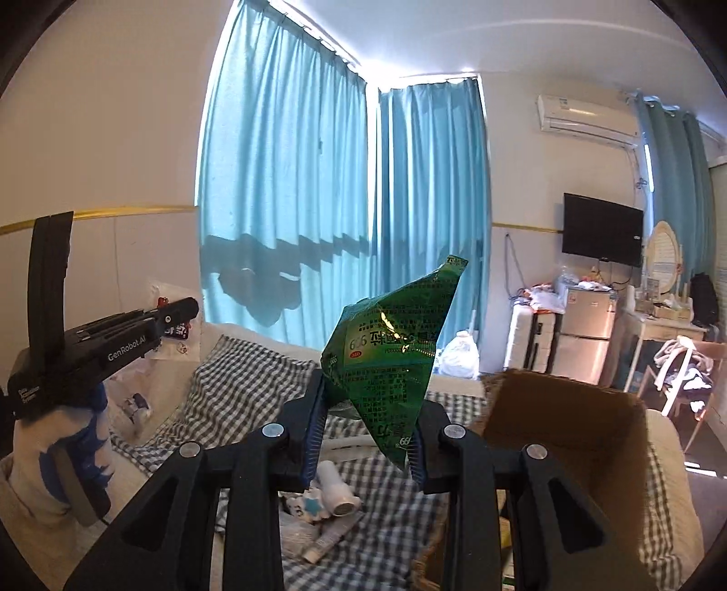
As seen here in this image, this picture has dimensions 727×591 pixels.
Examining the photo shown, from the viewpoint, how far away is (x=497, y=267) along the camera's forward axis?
1925 millimetres

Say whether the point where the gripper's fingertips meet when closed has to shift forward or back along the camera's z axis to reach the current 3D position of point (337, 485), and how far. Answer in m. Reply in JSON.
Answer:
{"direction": "forward", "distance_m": 0.222}

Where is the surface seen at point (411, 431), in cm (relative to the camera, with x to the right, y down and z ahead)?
(1.5, 3.8, 7.8)

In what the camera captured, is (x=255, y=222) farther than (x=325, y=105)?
No

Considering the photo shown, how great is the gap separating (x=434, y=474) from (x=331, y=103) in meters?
2.014

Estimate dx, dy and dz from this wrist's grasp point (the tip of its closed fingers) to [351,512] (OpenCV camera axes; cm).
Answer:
(-1.8, 26.4, 19.8)

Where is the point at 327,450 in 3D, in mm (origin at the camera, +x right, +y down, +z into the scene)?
(-61, 252, 440)

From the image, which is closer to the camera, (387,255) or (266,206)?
(266,206)

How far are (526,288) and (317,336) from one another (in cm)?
150.9

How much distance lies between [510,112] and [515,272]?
51.01 inches

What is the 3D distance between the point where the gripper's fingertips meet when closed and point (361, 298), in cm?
213.9

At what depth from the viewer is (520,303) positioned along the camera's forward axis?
5.454 ft

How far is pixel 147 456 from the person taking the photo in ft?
1.197

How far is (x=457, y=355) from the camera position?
5.392 feet

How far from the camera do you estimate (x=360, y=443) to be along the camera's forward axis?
43.6 centimetres

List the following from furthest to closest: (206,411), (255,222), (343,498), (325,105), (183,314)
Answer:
(325,105) > (255,222) > (206,411) > (343,498) > (183,314)

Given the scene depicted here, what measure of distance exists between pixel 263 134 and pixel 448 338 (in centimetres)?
198.7

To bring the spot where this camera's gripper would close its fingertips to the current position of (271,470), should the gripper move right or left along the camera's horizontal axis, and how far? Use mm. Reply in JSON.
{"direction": "left", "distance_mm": 26}

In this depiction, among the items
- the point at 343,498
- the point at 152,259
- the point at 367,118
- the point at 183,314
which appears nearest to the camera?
the point at 183,314

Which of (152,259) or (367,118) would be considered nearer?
(152,259)

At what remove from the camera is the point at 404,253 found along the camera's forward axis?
2303mm

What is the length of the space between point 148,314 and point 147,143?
2.797 feet

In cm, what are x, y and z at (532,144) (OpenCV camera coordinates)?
(127.1, -120.9, 157.2)

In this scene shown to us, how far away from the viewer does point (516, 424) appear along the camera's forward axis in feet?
1.119

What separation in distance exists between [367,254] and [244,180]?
4.330ft

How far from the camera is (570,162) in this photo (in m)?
1.455

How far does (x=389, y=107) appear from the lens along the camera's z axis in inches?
79.48
